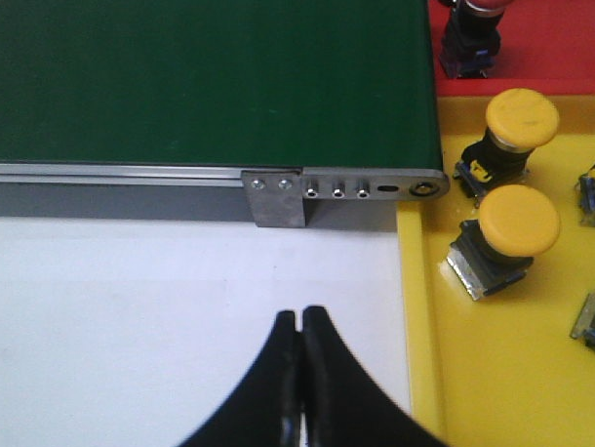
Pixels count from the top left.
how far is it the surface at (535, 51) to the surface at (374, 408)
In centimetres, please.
38.8 centimetres
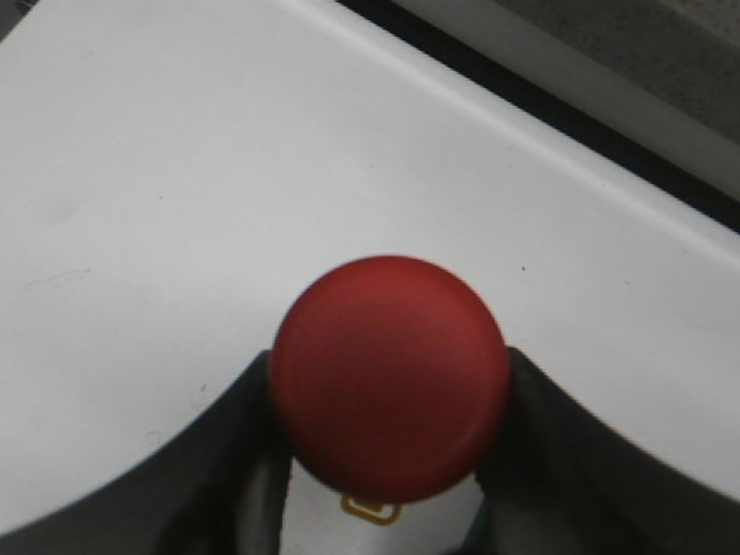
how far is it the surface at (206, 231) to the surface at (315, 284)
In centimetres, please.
17.4 centimetres
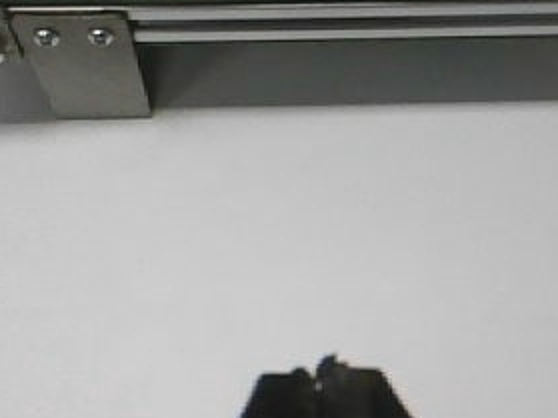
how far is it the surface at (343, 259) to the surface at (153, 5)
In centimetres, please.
10.7 centimetres
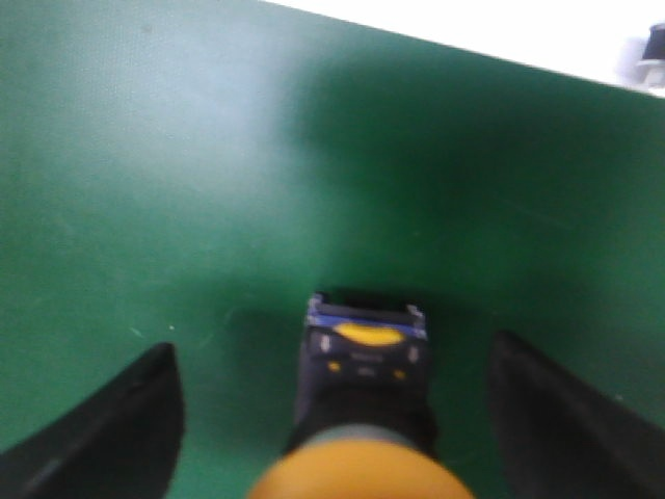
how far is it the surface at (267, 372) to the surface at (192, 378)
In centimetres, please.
2.2 centimetres
